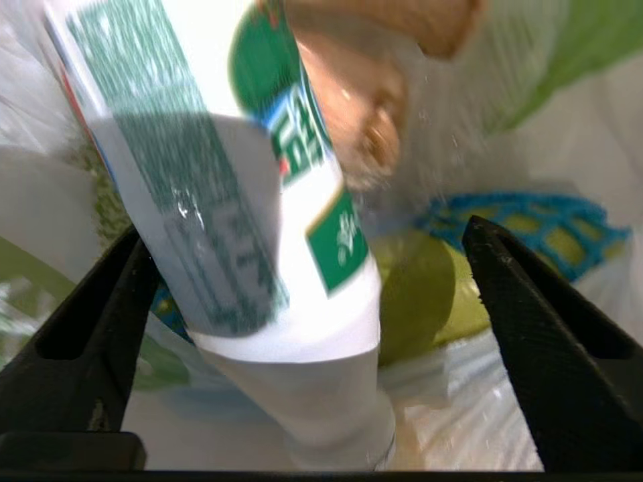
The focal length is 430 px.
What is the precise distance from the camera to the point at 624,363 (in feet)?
0.240

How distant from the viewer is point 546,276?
0.305 feet

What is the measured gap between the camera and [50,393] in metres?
0.058

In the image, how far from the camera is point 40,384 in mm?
59

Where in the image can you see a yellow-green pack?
(419, 302)

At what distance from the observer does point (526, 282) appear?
0.090 m

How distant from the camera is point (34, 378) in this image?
6.0cm

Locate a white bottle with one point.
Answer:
(253, 220)
